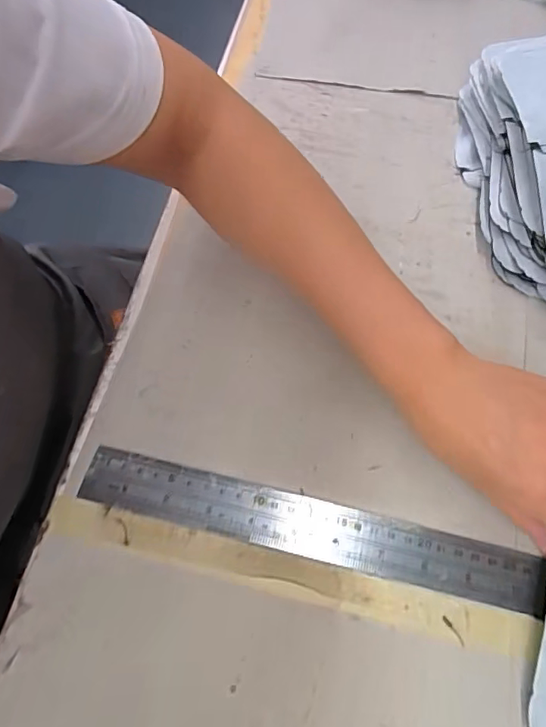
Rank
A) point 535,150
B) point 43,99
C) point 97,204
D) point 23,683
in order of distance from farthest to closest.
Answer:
point 97,204 > point 23,683 > point 535,150 > point 43,99

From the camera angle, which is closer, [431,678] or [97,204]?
[431,678]

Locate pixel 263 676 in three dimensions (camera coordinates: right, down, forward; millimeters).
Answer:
(1, 148, 318)

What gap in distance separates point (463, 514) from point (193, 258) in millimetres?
248

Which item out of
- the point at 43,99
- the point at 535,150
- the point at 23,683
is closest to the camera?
the point at 43,99

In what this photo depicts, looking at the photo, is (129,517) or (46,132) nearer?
(46,132)

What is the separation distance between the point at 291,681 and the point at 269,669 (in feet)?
0.042

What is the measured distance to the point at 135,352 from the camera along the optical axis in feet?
1.191

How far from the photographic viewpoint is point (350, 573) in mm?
326

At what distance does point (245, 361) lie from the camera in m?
0.356

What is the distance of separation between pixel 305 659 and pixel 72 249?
36.1cm

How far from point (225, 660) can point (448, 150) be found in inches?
14.82

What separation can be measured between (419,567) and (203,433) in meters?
0.149

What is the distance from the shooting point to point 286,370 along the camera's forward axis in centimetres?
35.3

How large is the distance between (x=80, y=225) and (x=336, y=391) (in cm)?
28.3

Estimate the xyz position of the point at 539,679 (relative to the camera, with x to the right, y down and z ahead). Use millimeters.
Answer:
(140, 152, 292)

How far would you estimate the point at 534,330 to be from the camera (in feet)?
1.133

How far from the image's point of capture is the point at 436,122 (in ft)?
1.307

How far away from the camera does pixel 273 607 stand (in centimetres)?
32.5

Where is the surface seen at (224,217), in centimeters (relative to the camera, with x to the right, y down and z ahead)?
(-2.9, -9.6, 31.1)

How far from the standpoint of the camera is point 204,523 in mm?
337

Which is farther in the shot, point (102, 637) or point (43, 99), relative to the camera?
point (102, 637)

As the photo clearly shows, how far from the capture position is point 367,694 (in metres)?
0.312
